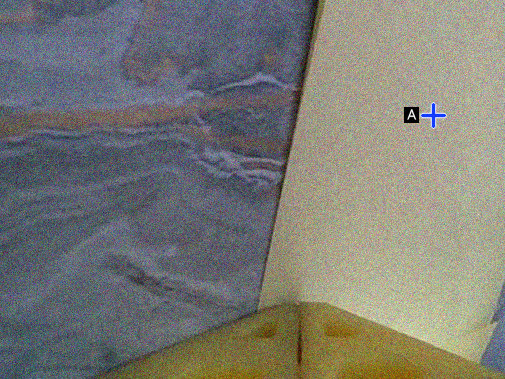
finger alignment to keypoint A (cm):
2.7 right and 2.8 up
